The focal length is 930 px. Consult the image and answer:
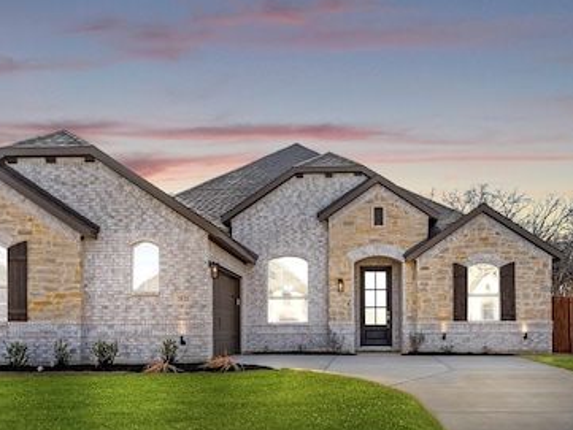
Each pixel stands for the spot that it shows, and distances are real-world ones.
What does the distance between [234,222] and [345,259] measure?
3.79 metres

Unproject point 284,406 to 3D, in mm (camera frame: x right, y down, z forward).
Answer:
(-26, 3182, 15396)

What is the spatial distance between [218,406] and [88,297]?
30.7ft

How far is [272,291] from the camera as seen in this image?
30.1m

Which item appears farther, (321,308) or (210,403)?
(321,308)

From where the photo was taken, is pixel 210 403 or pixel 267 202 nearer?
pixel 210 403

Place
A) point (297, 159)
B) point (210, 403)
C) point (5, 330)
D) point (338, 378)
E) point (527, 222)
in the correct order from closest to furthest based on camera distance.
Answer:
point (210, 403) → point (338, 378) → point (5, 330) → point (297, 159) → point (527, 222)

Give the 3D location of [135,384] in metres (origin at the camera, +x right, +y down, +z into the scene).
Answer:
(-3.12, 3.51, 19.07)

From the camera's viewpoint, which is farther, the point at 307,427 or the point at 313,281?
the point at 313,281

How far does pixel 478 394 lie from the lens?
1739 cm

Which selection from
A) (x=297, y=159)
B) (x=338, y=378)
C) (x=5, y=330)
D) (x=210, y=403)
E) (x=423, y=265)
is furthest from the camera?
(x=297, y=159)

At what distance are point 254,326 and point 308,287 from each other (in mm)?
2124

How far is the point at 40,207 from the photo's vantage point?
2359 cm

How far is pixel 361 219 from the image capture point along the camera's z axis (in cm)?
2981

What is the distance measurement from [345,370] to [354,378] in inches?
95.0

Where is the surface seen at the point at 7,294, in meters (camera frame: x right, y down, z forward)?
(-7.19, 2.04, 23.60)

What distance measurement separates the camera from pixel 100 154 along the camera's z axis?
24.7 meters

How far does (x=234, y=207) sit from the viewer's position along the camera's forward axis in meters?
30.5

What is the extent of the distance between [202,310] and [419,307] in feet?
26.2

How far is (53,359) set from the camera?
76.2 feet

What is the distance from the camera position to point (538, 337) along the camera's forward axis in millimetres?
28977

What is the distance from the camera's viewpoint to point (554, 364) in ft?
79.5

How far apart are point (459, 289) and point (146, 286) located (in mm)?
10116
